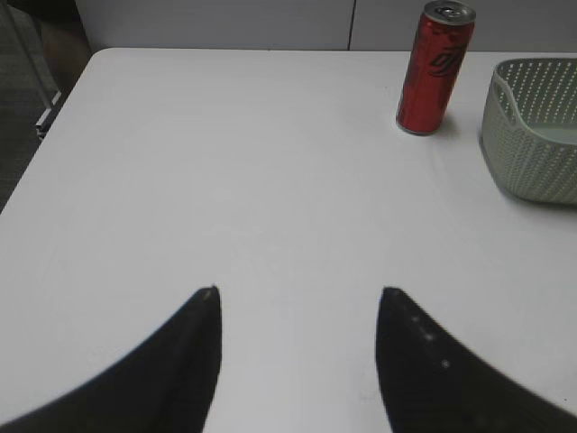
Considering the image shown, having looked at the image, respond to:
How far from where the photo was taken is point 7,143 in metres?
1.546

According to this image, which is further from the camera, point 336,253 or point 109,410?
point 336,253

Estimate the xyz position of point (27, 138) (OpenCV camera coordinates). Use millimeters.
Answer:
(-927, -231, 1570)

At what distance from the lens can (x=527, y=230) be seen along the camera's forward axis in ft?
1.482

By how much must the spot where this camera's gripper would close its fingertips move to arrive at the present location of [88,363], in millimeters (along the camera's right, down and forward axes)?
(-158, 90, 224)

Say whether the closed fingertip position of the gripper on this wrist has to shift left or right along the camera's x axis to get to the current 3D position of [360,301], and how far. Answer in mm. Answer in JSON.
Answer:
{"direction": "right", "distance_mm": 59}

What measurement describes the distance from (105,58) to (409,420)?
2.264 ft

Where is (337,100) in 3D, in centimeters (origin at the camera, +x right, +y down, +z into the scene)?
(6.3, -14.0, 60.0)

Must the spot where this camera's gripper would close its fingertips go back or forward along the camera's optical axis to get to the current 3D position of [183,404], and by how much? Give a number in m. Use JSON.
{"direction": "back", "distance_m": 0.034}

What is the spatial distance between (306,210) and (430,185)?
0.146m

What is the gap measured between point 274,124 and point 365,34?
0.228 meters

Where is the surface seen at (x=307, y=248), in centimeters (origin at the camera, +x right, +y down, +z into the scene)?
(1.6, 4.4, 43.4)

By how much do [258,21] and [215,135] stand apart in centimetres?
21.5

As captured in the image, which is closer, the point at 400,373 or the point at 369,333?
the point at 400,373

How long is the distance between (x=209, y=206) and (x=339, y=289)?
16.3 centimetres

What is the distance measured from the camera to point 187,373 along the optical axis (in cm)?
8.8

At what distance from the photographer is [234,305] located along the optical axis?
0.386 metres

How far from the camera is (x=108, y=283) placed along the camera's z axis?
396 millimetres

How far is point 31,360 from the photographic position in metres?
0.345

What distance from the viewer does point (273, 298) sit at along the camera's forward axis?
1.288ft

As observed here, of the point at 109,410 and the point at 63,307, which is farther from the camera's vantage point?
the point at 63,307

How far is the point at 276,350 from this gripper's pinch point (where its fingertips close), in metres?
0.255

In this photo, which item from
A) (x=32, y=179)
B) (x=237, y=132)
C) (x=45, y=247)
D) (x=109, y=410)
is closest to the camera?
(x=109, y=410)

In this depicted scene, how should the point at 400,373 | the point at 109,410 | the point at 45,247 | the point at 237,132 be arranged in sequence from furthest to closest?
the point at 237,132, the point at 45,247, the point at 400,373, the point at 109,410

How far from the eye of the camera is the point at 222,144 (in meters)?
0.533

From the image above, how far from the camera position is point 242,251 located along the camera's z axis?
0.429 meters

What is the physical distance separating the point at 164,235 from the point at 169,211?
0.105ft
